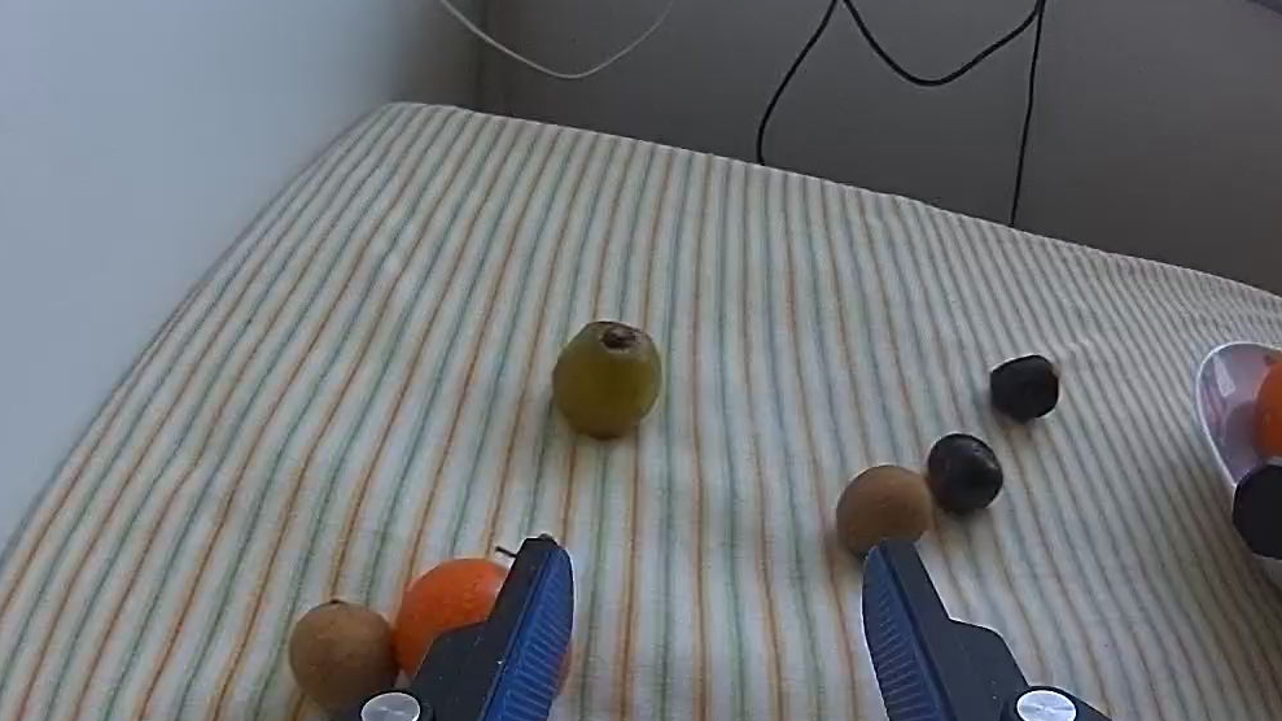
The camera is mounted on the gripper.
Q: Between the green pear-like fruit at pixel (607, 372) and the small orange fruit at pixel (456, 594), what's closest to the camera? Return JSON.
A: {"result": "small orange fruit"}
Q: need width of the green pear-like fruit at pixel (607, 372)
(in millimetres) Return JSON.
A: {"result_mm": 34}
Q: Say how far the small orange fruit at pixel (456, 594) is from the green pear-like fruit at pixel (607, 372). (in millimetres) Return JSON.
A: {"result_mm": 90}
